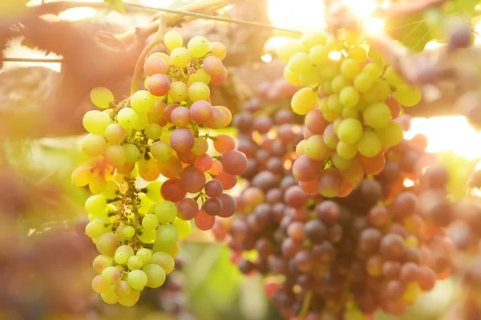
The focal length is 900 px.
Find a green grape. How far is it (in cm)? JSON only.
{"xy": [377, 115], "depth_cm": 60.1}
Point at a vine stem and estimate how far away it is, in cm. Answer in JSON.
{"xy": [146, 52], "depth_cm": 64.8}
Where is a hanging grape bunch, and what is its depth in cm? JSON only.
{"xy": [161, 166], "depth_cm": 62.4}
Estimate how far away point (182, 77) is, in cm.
63.4
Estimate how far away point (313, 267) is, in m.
0.896
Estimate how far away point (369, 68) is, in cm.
60.0
